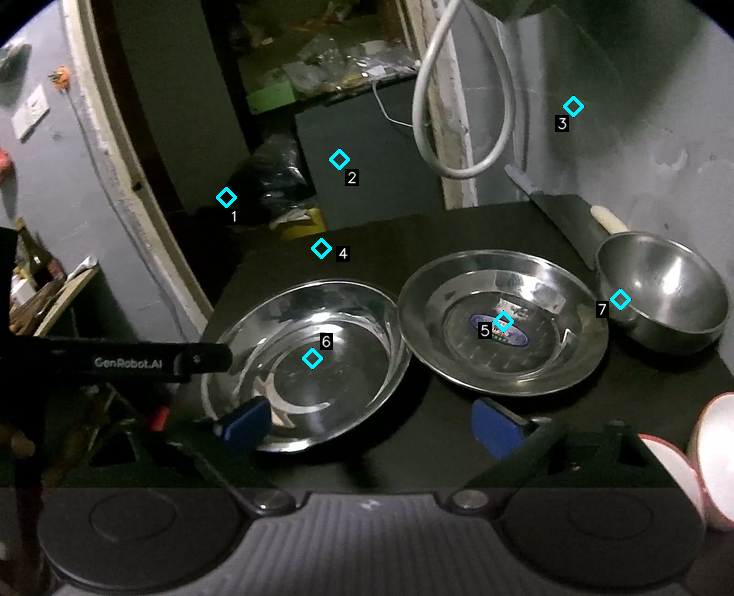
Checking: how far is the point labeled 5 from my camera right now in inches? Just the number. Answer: 10.1
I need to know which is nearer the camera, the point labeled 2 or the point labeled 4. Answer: point labeled 4
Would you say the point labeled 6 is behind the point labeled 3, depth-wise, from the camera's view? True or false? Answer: False
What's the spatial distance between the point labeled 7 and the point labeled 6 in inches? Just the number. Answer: 9.4
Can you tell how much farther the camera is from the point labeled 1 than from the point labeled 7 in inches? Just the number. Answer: 52.1
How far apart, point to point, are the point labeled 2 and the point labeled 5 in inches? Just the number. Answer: 33.6
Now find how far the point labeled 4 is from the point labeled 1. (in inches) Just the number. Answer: 53.0
